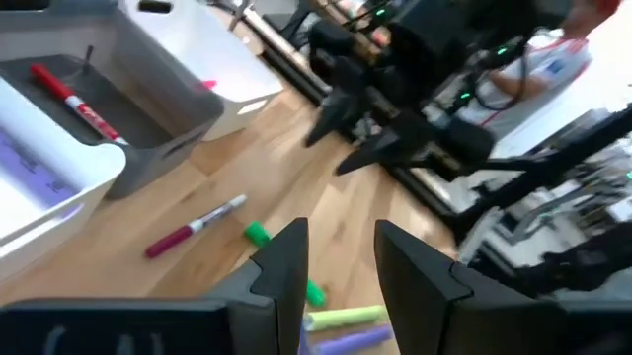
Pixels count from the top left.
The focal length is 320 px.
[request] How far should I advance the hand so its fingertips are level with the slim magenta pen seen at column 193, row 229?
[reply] 0.187 m
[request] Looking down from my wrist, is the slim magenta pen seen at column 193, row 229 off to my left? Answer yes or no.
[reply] yes
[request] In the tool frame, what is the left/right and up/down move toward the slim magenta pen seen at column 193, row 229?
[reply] left by 0.137 m / down by 0.100 m
